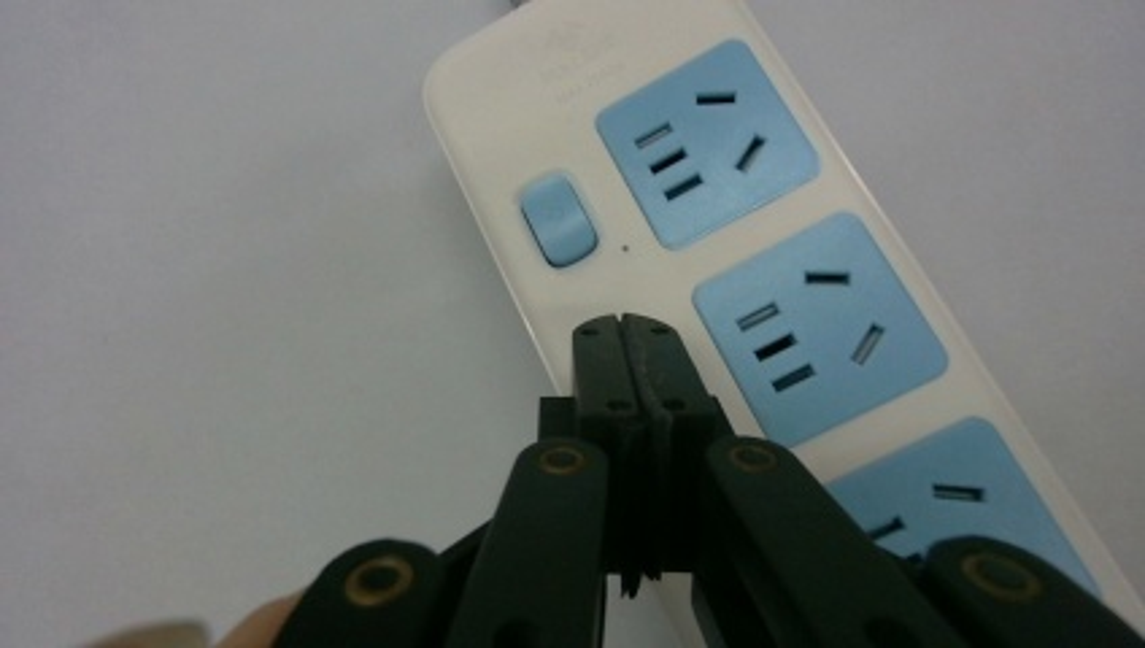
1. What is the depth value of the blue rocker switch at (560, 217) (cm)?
The distance between the lens and the blue rocker switch at (560, 217) is 11.8 cm.
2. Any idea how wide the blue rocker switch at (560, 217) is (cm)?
A gripper closing on the blue rocker switch at (560, 217) needs an opening of about 1.1 cm.
